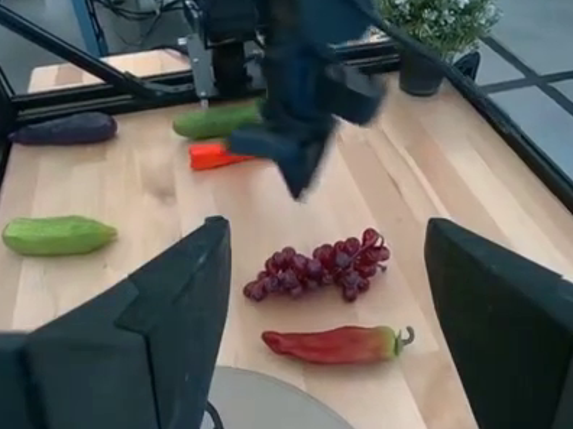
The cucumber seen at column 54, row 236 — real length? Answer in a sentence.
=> Lengthwise, the cucumber seen at column 54, row 236 comes in at around 0.125 meters.
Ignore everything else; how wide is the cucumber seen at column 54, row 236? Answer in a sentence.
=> The width of the cucumber seen at column 54, row 236 is 0.043 meters.
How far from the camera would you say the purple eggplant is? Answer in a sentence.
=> Relative to the camera, the purple eggplant sits at a depth of 0.686 meters.
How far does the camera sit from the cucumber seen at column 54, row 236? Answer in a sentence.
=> From where the picture was taken, the cucumber seen at column 54, row 236 is about 0.532 meters away.
